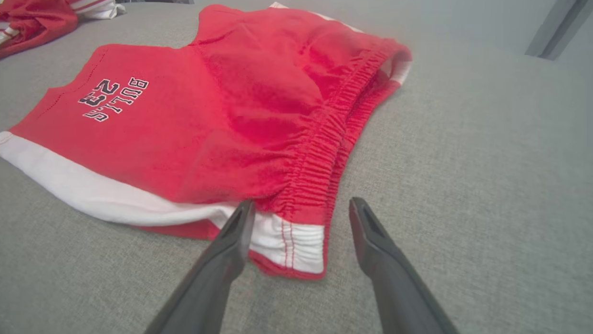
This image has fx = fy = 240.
Say how far pixel 531,121 is from pixel 254,118. Use cm.
Straight line: 21.7 centimetres.

What's the camera's distance to pixel 254,118, in cm?
Its depth is about 15.5 centimetres.

Estimate the camera's range to pixel 37,133. Use cm.
Depth: 18.9 centimetres.

Check: pixel 454,160 nearer than 29 centimetres to camera? Write 1 for yes and 0 for no.
1

Depth comparison between pixel 487,60 and pixel 143,98: which is farther?
The more distant is pixel 487,60.

Range to pixel 531,121, in cm?
Looks like 18.1 centimetres.

Depth to pixel 370,204, please. Use cm.
Its depth is about 13.9 centimetres.

